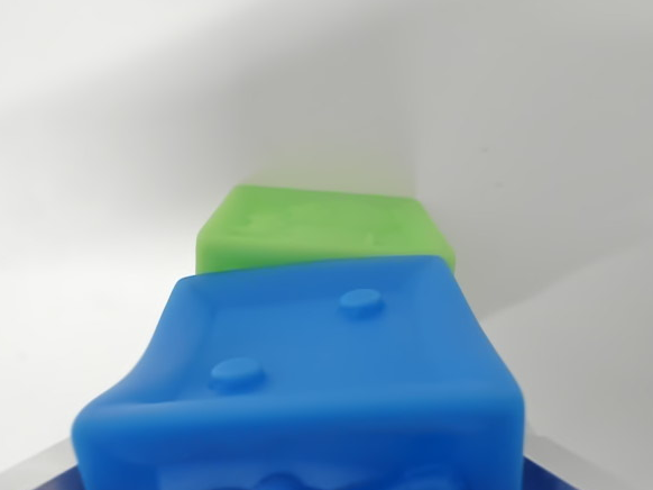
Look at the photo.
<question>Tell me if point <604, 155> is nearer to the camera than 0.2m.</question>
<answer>Yes.</answer>
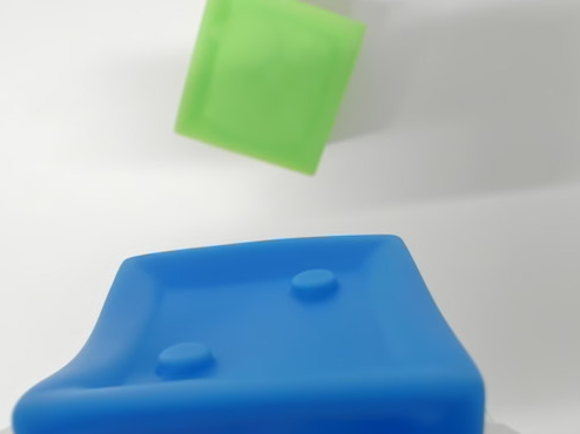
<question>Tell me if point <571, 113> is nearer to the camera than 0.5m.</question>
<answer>Yes.</answer>
